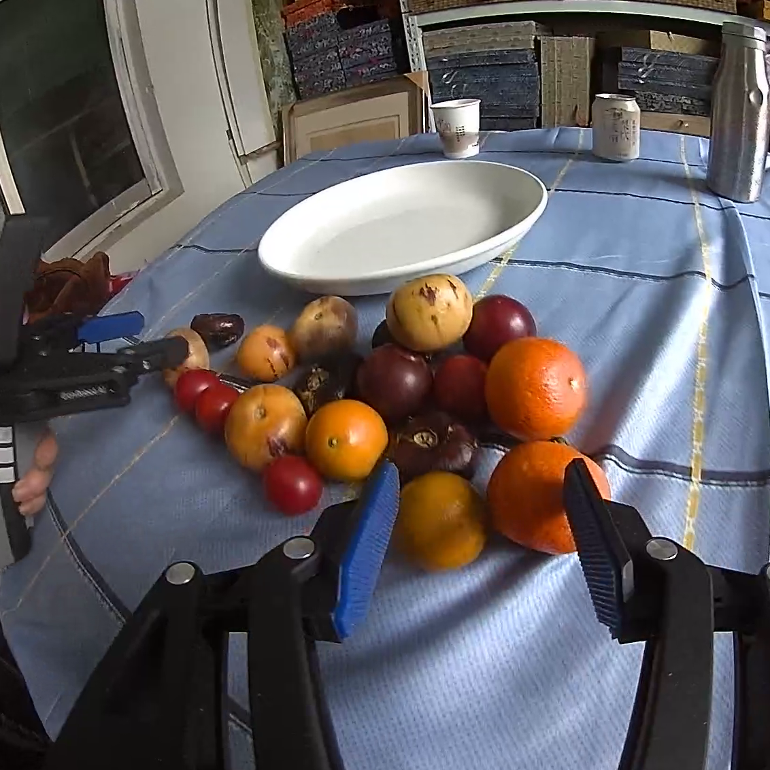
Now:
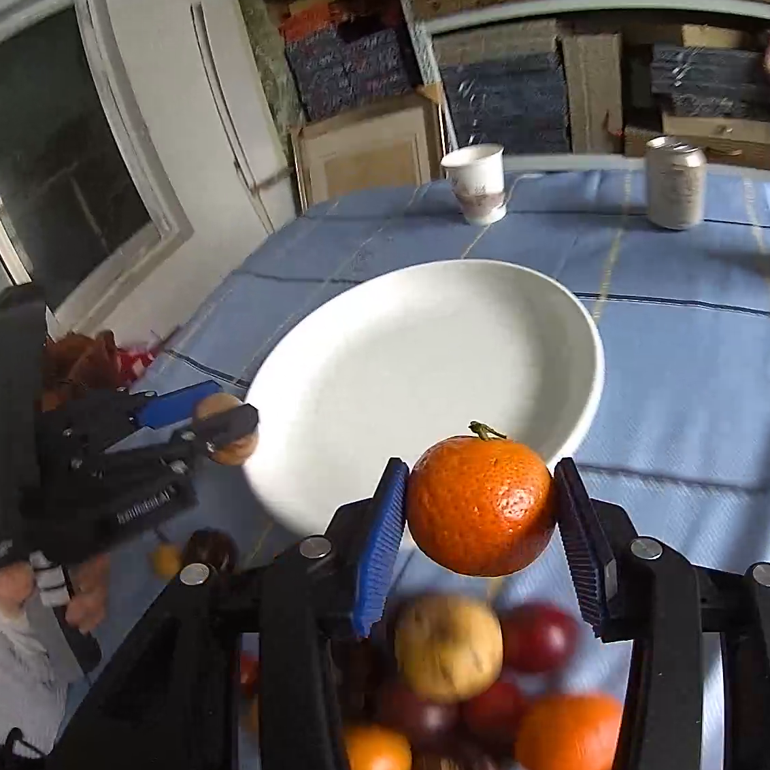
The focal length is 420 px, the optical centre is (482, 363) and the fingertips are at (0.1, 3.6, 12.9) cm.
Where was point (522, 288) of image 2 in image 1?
[489, 174]
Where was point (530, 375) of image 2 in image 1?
[490, 226]
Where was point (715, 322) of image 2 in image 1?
[639, 204]
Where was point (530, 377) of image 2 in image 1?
[489, 228]
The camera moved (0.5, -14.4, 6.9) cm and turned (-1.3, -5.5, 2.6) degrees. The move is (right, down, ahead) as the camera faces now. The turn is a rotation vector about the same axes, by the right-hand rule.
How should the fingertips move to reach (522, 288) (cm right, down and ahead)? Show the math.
Same point in image 1: (489, 174)
Lens distortion: too large to triangulate
Estimated depth: about 32.3 cm
Right of the camera = (x - centre x) * depth / focal length = (522 - 482) * 32.3 / 420 = 3.1 cm
Down from the camera = (y - centre y) * depth / focal length = (288 - 363) * 32.3 / 420 = -5.8 cm
From the fingertips = (right, down, depth) - fingertips = (3.1, -5.8, 32.3) - (0.1, 3.6, 12.9) = (3.0, -9.4, 19.4) cm
Between the fingers? no
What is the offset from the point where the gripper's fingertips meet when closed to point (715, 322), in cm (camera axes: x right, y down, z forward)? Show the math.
Same point in image 1: (639, 204)
Lens distortion: too large to triangulate
Estimated depth: about 28.9 cm
Right of the camera: about 18.0 cm
Down from the camera: about -3.1 cm
From the fingertips = (right, down, depth) - fingertips = (18.0, -3.1, 28.9) - (0.1, 3.6, 12.9) = (17.9, -6.7, 16.0) cm
Between the fingers? no
